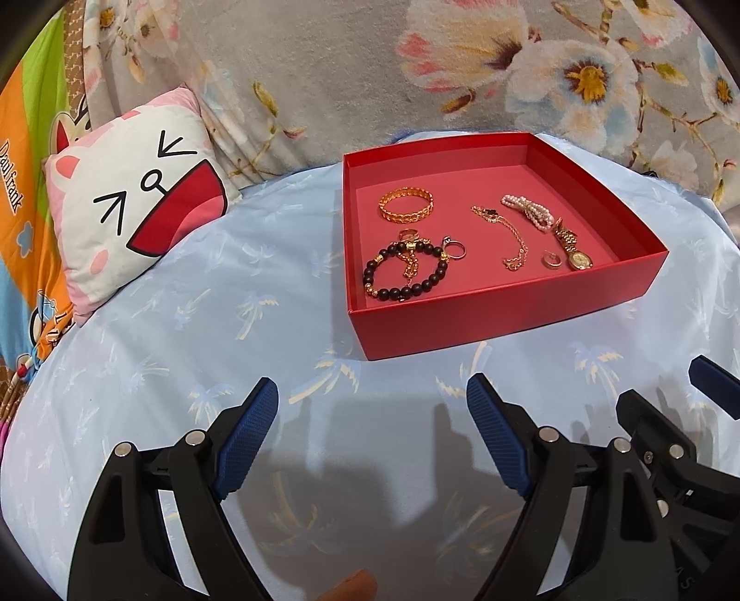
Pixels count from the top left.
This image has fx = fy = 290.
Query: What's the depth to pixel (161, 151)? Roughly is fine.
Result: Roughly 314 millimeters.
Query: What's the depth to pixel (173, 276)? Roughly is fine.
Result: Roughly 311 millimeters.
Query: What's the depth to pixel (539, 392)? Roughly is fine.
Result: Roughly 135 millimeters.
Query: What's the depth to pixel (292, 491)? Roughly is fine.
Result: Roughly 118 millimeters.
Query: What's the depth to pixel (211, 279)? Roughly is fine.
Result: Roughly 282 millimeters.
